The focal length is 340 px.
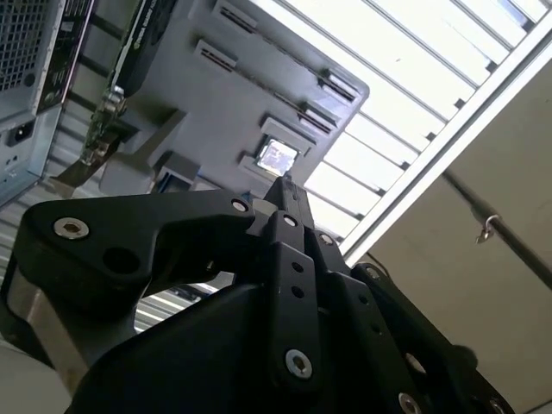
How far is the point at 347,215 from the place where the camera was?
408 millimetres

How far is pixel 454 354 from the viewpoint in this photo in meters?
0.089

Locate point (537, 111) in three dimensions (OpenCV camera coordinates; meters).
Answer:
(0.871, -0.315, 1.120)

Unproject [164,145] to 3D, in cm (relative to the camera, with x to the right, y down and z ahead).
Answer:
(-9.5, -5.2, 29.2)

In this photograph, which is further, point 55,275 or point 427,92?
point 427,92

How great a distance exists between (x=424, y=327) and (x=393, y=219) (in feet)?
1.072

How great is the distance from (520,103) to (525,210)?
0.444m

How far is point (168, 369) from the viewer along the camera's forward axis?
0.190ft

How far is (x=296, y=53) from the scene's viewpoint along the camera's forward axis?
0.308 meters

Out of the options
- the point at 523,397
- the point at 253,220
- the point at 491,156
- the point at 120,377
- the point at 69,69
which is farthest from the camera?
the point at 523,397

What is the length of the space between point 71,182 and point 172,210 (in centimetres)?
20.7

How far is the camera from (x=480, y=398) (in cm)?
7.8

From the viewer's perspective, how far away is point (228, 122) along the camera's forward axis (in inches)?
13.45

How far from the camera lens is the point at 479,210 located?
529 mm

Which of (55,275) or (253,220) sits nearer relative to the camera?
(55,275)

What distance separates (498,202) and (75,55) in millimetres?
1453

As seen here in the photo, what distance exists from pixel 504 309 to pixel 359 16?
5.998ft

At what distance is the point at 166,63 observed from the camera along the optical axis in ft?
1.027

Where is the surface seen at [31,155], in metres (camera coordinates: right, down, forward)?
(-0.258, -0.054, 0.357)

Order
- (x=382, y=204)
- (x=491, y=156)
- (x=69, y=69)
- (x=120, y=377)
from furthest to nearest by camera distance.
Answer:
(x=491, y=156)
(x=382, y=204)
(x=69, y=69)
(x=120, y=377)

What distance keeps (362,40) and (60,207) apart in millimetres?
308

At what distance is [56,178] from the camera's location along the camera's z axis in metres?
0.249
